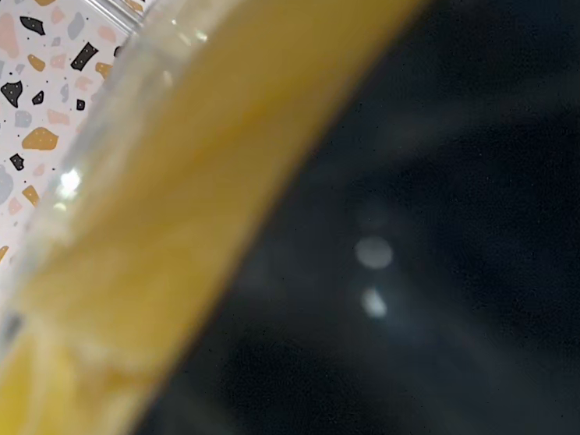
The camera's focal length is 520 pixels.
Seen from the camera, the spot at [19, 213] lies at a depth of 0.82 m.
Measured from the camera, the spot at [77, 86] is 0.85 m away.
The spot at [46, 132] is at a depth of 0.83 m.
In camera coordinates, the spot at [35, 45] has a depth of 0.81 m.
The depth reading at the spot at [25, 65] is 0.81 m.
